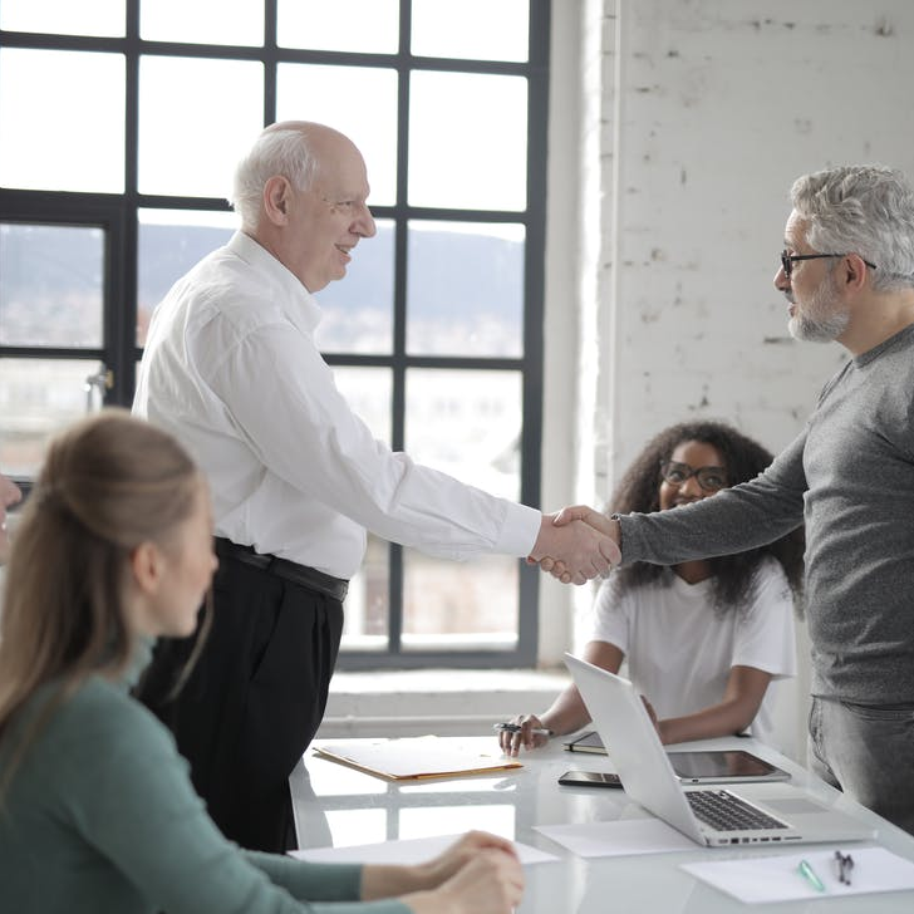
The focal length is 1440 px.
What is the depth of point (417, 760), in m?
2.260
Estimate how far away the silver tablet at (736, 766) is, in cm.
220.9
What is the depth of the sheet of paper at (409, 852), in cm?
167.7
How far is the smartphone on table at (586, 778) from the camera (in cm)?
212.3
